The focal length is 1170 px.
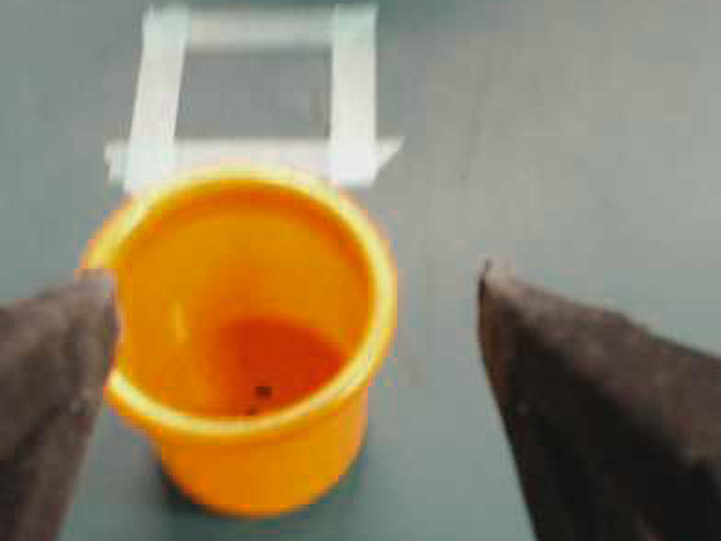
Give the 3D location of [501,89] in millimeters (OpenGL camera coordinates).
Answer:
(40, 52, -336)

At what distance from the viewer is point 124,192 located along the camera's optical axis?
314 mm

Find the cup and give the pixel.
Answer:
[243, 361]

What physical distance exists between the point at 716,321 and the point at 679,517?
0.662 ft

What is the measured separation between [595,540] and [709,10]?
0.853 feet

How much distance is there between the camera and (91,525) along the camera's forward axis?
261mm

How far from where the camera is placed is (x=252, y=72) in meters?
0.342

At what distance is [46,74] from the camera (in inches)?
13.39

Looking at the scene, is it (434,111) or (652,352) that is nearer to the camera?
(652,352)

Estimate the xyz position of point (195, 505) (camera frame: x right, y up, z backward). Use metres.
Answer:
(-0.037, -0.053, -0.264)

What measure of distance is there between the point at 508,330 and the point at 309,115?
0.627ft

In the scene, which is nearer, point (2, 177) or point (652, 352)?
point (652, 352)

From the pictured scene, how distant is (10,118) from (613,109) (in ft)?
0.558

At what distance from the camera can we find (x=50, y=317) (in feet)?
0.449

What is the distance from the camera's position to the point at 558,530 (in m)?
0.135

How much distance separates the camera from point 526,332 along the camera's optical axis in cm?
14.0

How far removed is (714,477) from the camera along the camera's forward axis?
93 millimetres
